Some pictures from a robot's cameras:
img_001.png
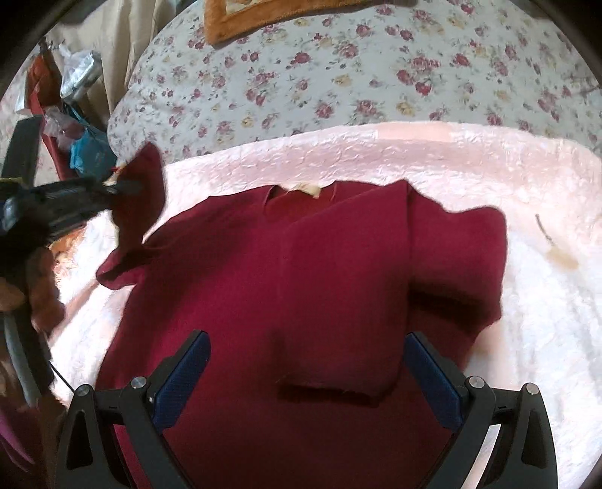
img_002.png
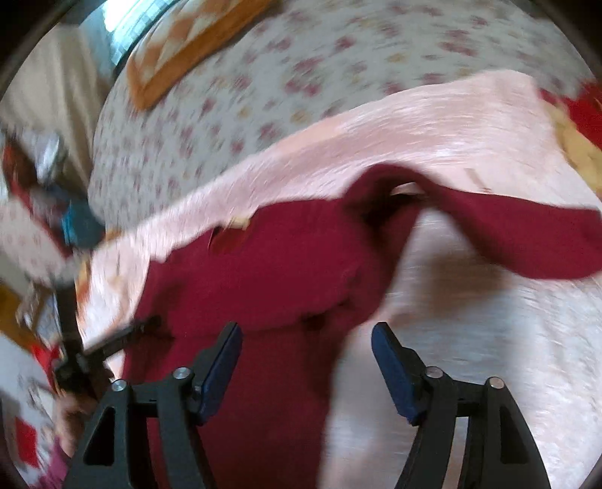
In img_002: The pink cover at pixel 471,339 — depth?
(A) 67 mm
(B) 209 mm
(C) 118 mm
(C) 118 mm
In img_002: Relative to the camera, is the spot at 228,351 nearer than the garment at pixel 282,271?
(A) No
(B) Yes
(B) Yes
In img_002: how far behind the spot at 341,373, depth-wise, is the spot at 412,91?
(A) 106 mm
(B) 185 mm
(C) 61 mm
(C) 61 mm
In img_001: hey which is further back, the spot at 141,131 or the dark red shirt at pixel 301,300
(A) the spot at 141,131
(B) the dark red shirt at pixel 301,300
(A) the spot at 141,131
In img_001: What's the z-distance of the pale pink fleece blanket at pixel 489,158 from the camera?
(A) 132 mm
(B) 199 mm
(B) 199 mm
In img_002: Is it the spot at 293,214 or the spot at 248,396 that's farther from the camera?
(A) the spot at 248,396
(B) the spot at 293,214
(B) the spot at 293,214
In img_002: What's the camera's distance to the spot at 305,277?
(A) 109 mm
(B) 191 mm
(B) 191 mm
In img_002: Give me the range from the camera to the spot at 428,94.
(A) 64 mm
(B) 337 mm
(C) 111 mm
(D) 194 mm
(D) 194 mm
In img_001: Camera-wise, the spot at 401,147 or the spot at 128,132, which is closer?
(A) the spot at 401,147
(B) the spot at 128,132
(A) the spot at 401,147
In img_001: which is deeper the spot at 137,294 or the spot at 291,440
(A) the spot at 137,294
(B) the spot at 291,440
(A) the spot at 137,294
